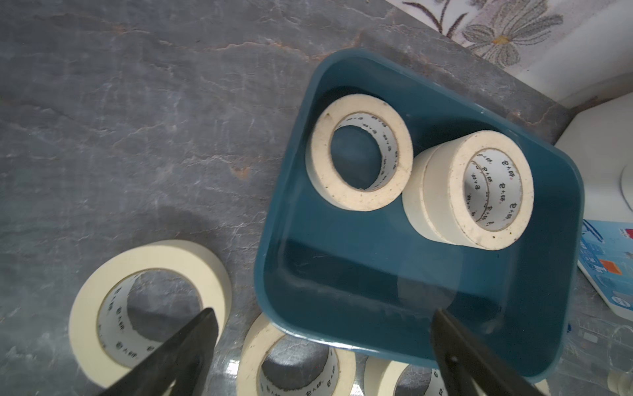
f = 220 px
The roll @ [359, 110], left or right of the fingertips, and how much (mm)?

Right: 40 mm.

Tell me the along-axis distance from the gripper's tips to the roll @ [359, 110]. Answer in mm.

Approx. 182 mm.

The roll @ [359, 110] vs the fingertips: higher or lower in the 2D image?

Higher.

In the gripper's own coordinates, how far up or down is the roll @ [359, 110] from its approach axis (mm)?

Up: 58 mm.

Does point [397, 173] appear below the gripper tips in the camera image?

No.

